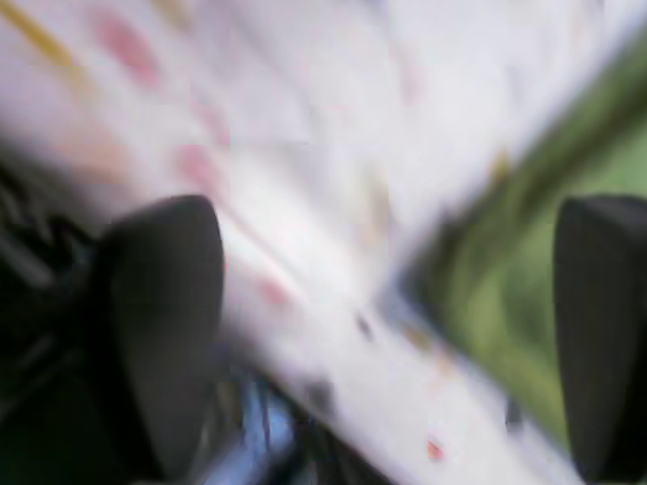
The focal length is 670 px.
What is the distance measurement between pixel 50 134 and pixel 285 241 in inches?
2.13

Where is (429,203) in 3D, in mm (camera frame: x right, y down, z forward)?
(29, -10, 177)

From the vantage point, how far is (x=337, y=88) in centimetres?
16.2

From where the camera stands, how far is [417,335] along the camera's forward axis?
18.2 centimetres

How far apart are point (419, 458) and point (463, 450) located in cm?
1.7

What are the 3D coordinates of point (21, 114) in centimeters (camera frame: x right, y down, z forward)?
(-5.7, -2.4, 13.7)

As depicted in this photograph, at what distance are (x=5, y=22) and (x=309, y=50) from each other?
60mm

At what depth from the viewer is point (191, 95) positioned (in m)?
0.151

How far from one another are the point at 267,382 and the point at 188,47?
7.8cm

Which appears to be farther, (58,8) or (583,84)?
(583,84)

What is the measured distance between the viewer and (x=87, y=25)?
14.0 centimetres

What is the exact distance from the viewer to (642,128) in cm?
18.9

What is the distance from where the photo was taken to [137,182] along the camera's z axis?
14.8 cm

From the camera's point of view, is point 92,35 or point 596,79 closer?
point 92,35

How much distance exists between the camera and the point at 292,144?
0.161 meters

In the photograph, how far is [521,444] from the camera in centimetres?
20.0

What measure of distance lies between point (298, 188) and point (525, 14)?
0.074 metres

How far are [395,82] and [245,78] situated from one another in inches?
1.44

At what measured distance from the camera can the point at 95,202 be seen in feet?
0.474

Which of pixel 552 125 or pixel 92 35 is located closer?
pixel 92 35

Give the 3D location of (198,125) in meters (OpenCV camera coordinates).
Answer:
(-0.026, -0.025, 0.152)
